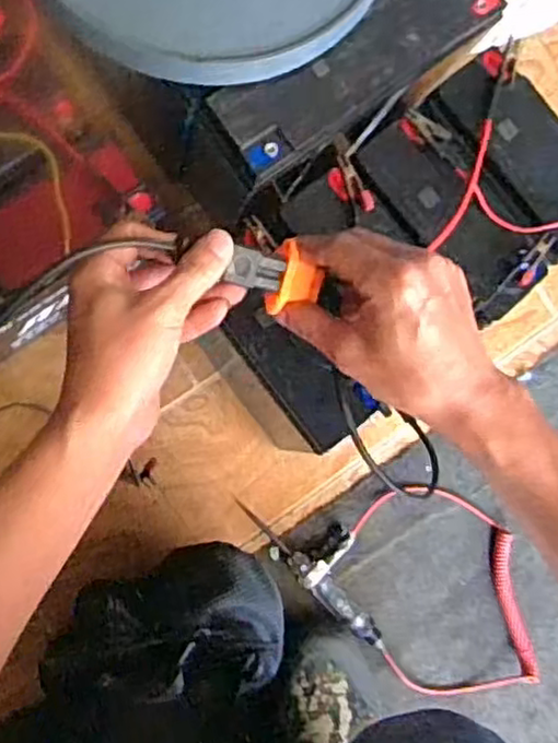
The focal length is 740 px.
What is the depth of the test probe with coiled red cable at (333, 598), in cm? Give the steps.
Edges: (236, 502), (539, 679)
Real span ≈ 33.9 cm
Apparent span = √((539 - 236)² + (679 - 502)²) = 351 px
Depth = focal length · real span / apparent span = 740 · 33.9 / 351 = 71.5 cm
